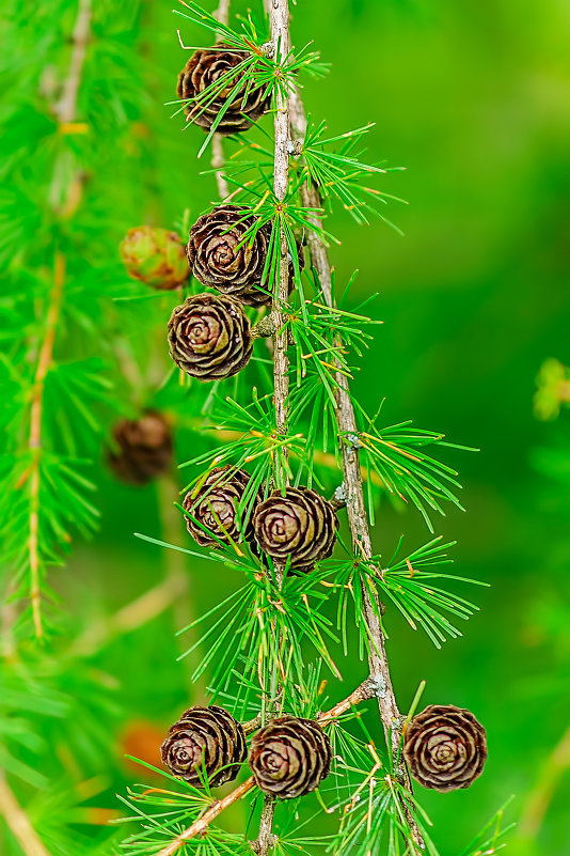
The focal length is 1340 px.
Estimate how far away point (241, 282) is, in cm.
32.4
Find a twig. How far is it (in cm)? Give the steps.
Location: (354, 484)
Edges: (296, 89), (418, 842)
Apparent size = sqrt((418 - 296)**2 + (842 - 89)**2) = 763 px
True size ~ 18.9 cm
Depth = focal length * true size / apparent size = 1340 * 18.9 / 763 = 33.2 cm
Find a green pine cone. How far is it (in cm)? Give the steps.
Location: (155, 257)
Edges: (125, 235), (186, 279)
Apparent size = sqrt((186 - 125)**2 + (279 - 235)**2) = 75 px
True size ~ 2.3 cm
Depth = focal length * true size / apparent size = 1340 * 2.3 / 75 = 41.1 cm
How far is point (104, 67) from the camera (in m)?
0.50
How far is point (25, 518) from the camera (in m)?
0.44
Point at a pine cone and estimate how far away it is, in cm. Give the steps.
Location: (233, 254)
Edges: (200, 217), (270, 301)
Apparent size = sqrt((270 - 200)**2 + (301 - 217)**2) = 109 px
True size ~ 2.7 cm
Depth = focal length * true size / apparent size = 1340 * 2.7 / 109 = 33.2 cm
